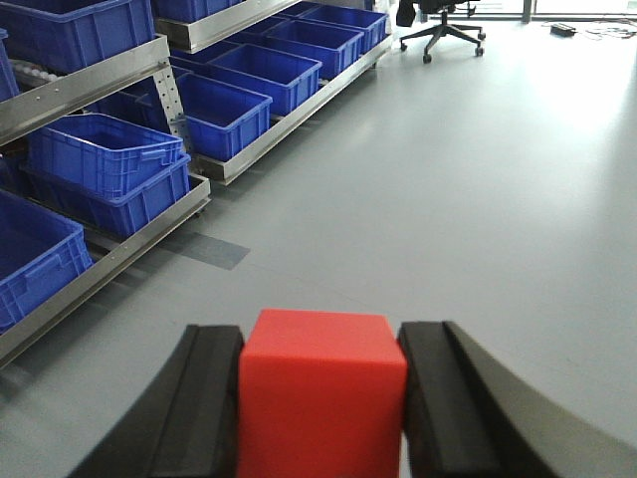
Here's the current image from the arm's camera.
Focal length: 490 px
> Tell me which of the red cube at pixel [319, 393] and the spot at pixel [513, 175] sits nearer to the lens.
Of the red cube at pixel [319, 393] and the spot at pixel [513, 175], the camera is closer to the red cube at pixel [319, 393].
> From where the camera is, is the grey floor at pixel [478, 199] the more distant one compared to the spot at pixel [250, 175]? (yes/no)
No
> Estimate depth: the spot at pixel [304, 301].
The spot at pixel [304, 301] lies at roughly 160.3 centimetres from the camera.
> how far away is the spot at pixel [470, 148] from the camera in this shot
Relative to the camera, the spot at pixel [470, 148] sits at a depth of 227.9 centimetres.
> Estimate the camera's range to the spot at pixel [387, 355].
The distance between the lens and the spot at pixel [387, 355] is 9.8 centimetres.
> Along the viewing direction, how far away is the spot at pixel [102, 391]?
From where the picture was taken, the spot at pixel [102, 391] is about 142.1 centimetres away.
